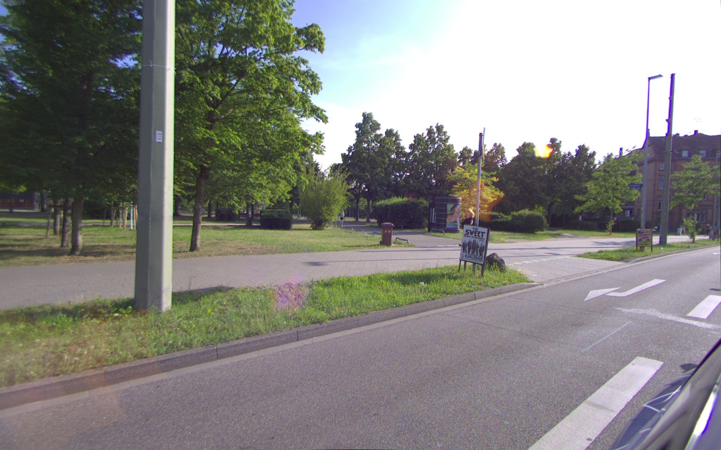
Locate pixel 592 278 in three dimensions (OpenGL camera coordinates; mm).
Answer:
(6292, -1483, -9898)

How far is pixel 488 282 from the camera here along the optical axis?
26.6 feet

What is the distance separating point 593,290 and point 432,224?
20.5m

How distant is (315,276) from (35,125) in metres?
6.73

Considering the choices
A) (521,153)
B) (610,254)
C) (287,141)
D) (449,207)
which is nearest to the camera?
(287,141)

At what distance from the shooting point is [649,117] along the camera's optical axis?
1899 cm

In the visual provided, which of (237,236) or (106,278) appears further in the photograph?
(237,236)

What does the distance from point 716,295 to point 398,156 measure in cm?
4816

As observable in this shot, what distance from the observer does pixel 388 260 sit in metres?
10.8

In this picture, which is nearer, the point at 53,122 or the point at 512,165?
the point at 53,122

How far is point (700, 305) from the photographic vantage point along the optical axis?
685 cm

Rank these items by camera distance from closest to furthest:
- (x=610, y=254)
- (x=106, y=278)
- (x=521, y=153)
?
1. (x=106, y=278)
2. (x=610, y=254)
3. (x=521, y=153)

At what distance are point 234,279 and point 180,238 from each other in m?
9.83

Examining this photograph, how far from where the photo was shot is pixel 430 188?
166ft

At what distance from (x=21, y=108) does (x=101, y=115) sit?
143 centimetres

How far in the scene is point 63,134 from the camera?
865 centimetres

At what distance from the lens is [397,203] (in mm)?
32250

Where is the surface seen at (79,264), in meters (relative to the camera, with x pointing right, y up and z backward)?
(-5.79, -0.89, -7.83)

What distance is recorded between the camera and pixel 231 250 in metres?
11.4

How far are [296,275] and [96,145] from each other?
6.54 meters

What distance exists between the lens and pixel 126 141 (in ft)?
57.9

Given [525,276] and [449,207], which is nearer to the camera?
[525,276]

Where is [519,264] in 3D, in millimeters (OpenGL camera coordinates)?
(5054, -1319, -11539)
